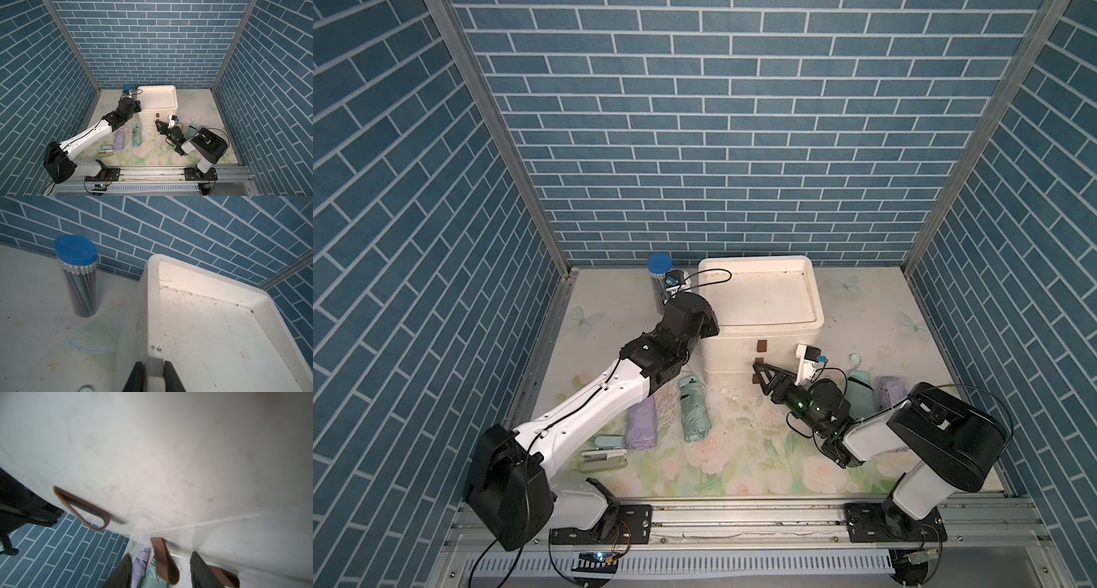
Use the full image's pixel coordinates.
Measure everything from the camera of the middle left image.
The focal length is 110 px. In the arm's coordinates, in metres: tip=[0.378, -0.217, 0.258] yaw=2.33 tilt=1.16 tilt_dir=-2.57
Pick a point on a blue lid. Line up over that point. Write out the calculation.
Blue lid: pixel (75, 251)
Spot straight below the gripper: (153, 363)
Error right in the picture ≈ -0.128 m
Error up in the picture ≈ 0.169 m
Picture right, in the arm's axes = (cos(yaw), sin(yaw)) = (cos(2.33), sin(2.33)) = (-0.688, 0.725)
Picture up, in the arm's axes = (-sin(yaw), cos(yaw)) = (-0.725, -0.688)
Move = error right × picture right + error up × picture up = -0.128 × (-0.688, 0.725) + 0.169 × (-0.725, -0.688) = (-0.034, -0.209) m
Goal = tip + move = (0.378, -0.217) + (-0.034, -0.209) = (0.344, -0.426) m
Distance to move = √((-0.034)² + (-0.209)²) = 0.212 m
Lined up before the move (within 0.02 m)? 0.212 ≥ 0.02, so no
